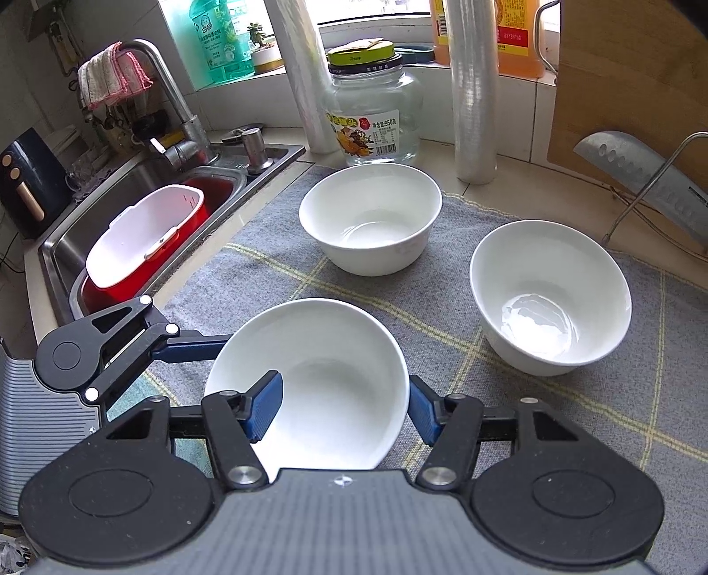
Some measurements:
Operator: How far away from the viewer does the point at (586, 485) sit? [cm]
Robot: approx. 4.4 centimeters
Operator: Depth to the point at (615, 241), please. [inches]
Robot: approx. 9.3 inches
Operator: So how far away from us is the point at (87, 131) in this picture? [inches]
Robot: approx. 28.0 inches
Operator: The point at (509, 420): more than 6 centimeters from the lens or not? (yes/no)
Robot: yes
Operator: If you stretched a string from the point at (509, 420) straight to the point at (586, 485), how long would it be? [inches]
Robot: approx. 1.5 inches
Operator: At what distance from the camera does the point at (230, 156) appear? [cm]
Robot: approx. 52.0 centimeters
